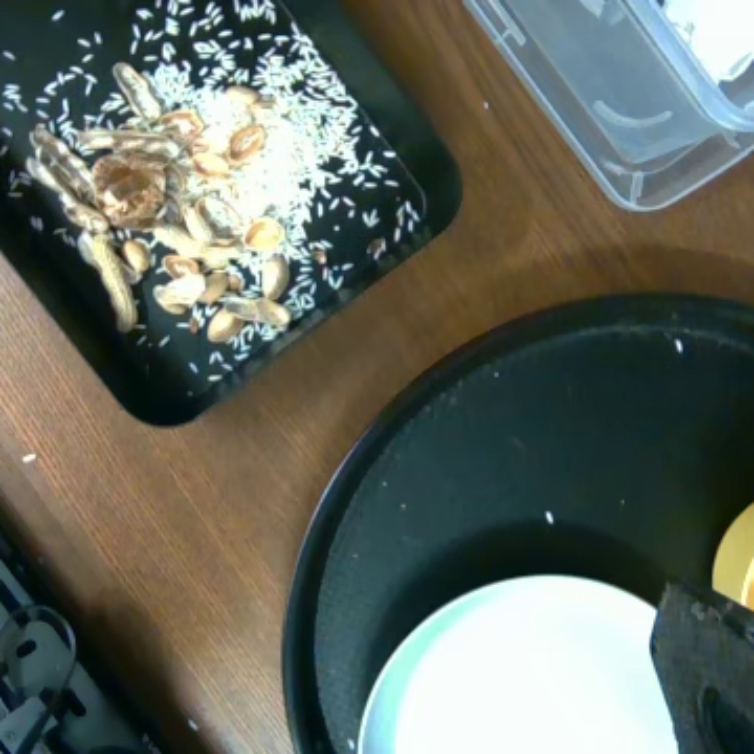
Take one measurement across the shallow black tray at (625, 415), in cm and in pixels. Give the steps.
Real size ≈ 15.4 cm
Opposite edges: (523, 318), (623, 587)
Apparent size = sqrt((623 - 523)^2 + (587 - 318)^2) = 287 px
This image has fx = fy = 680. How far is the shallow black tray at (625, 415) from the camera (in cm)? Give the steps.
Distance = focal length * real size / apparent size = 680 * 15.4 / 287 = 36.5 cm
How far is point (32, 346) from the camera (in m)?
0.349
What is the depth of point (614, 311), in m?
0.341
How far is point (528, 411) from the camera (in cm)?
35.2
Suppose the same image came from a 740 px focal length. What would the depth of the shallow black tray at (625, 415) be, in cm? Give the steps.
Distance = focal length * real size / apparent size = 740 * 15.4 / 287 = 39.7 cm
